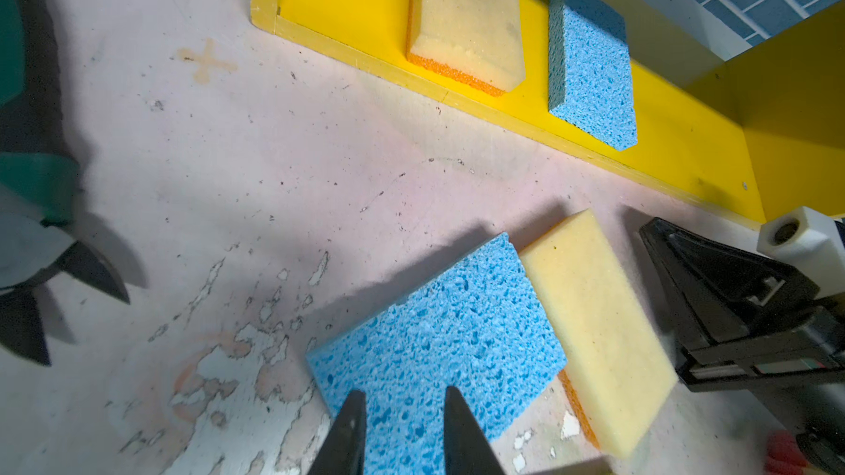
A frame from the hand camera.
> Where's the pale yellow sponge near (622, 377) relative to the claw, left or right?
right
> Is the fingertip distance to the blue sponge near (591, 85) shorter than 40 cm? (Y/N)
Y
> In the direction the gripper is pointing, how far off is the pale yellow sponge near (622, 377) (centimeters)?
6.3
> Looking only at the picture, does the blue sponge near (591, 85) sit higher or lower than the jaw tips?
higher
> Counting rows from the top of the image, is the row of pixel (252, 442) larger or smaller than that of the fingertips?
larger
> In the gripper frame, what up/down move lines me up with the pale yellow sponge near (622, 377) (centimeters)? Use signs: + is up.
-7.2
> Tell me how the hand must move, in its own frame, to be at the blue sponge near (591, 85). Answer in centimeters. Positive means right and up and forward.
14.0, 6.5, 18.2
